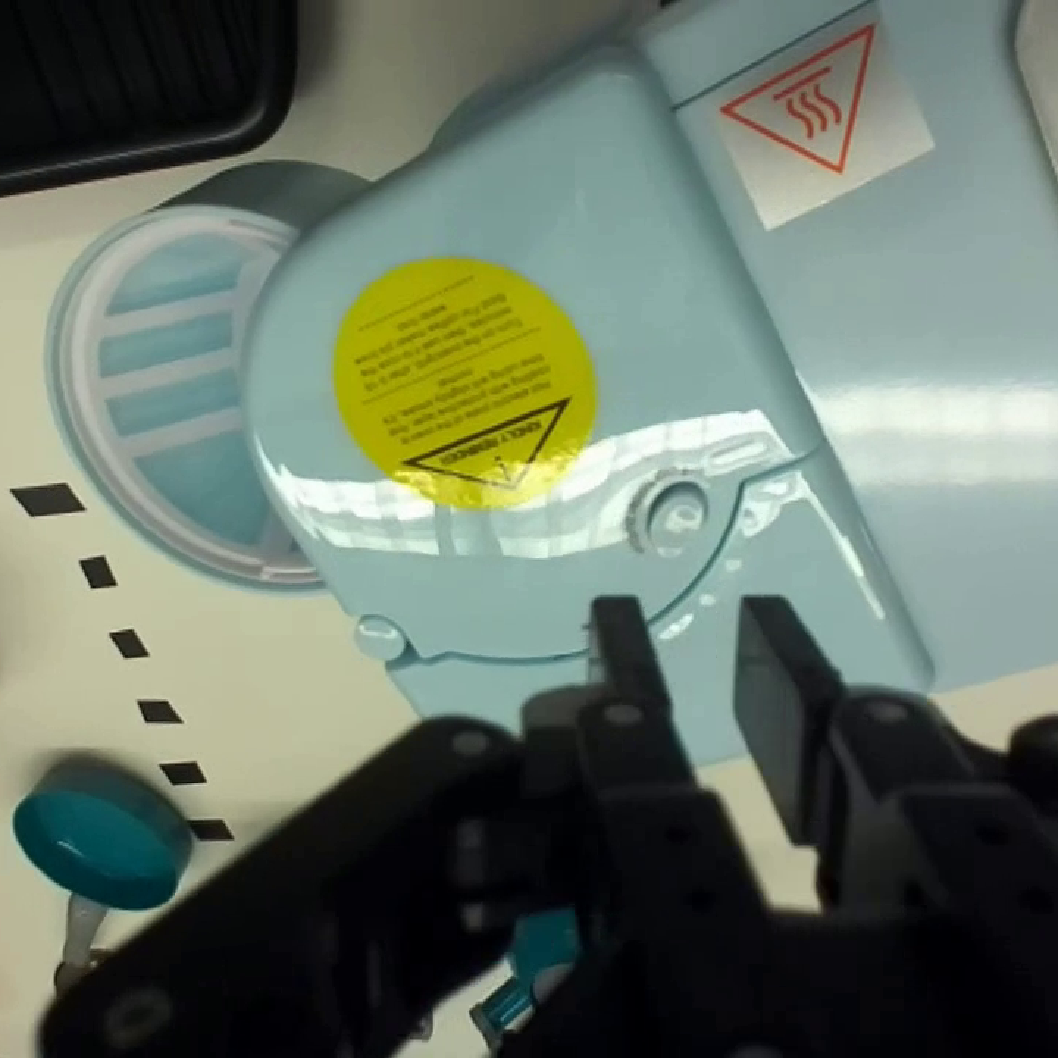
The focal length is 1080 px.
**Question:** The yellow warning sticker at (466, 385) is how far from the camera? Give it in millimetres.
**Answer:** 253 millimetres

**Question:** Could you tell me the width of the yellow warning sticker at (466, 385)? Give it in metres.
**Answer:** 0.063 metres

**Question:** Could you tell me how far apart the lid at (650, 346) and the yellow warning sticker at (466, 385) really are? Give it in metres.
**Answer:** 0.044 metres

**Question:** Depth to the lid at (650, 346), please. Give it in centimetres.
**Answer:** 23.8 centimetres

